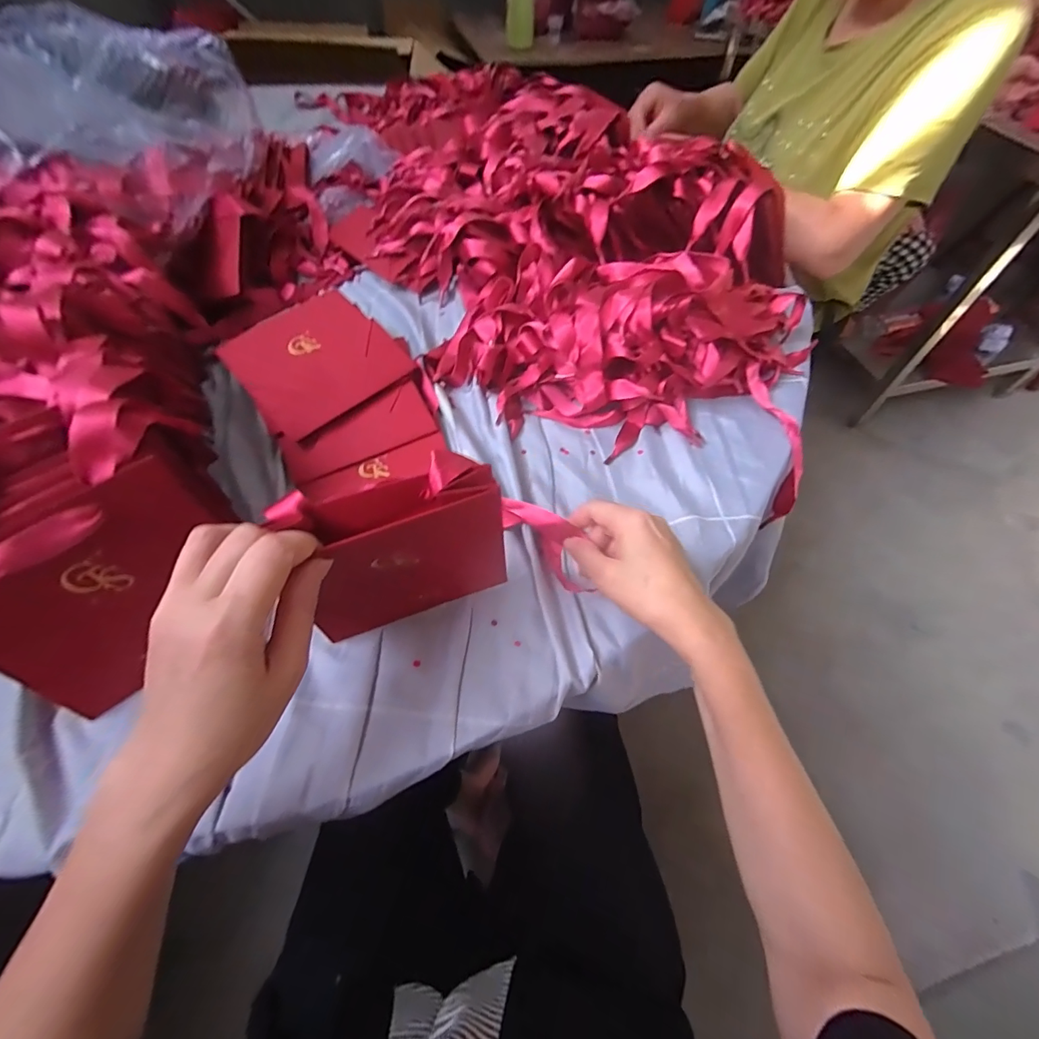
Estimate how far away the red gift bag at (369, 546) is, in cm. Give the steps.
Edge pixels: (265, 527), (464, 457)
Physical span ≈ 13.5 cm
Span in the image = √((464 - 265)² + (527 - 457)²) = 211 px
Focal length ≈ 460 px
Depth = focal length × physical span / span in the image = 460 × 13.5 / 211 = 29.4 cm
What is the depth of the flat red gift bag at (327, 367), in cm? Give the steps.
Edge pixels: (262, 417), (394, 338)
Physical span ≈ 15.2 cm
Span in the image = √((394 - 262)² + (417 - 338)²) = 154 px
Depth = focal length × physical span / span in the image = 460 × 15.2 / 154 = 45.4 cm
